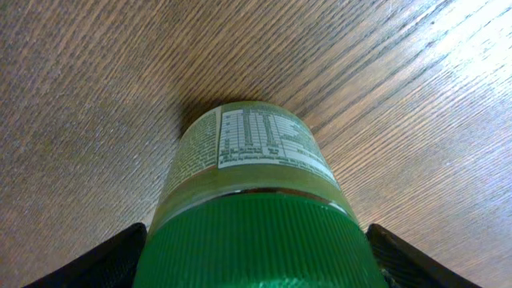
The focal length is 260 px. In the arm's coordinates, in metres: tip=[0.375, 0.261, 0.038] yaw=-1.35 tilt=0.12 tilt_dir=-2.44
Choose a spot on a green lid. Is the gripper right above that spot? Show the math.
Green lid: at (256, 241)
Going straight down, the gripper lands at: (248, 166)
Gap right in the picture ≈ -0.002 m
Gap up in the picture ≈ 0.034 m, after correcting for the viewing angle (in raw pixels, the point is below the landing spot)
Picture right, in the arm's axes = (cos(yaw), sin(yaw)) = (cos(-1.35), sin(-1.35)) = (0.219, -0.976)
Picture up, in the arm's axes = (-sin(yaw), cos(yaw)) = (0.976, 0.219)
Move = gap right × picture right + gap up × picture up = -0.002 × (0.219, -0.976) + 0.034 × (0.976, 0.219) = (0.033, 0.009) m
Target = tip + move = (0.375, 0.261) + (0.033, 0.009) = (0.408, 0.270) m
Length of the move = √(0.033² + 0.009²) = 0.034 m
Lined up (within 0.02 m)? 0.034 ≥ 0.02, so no
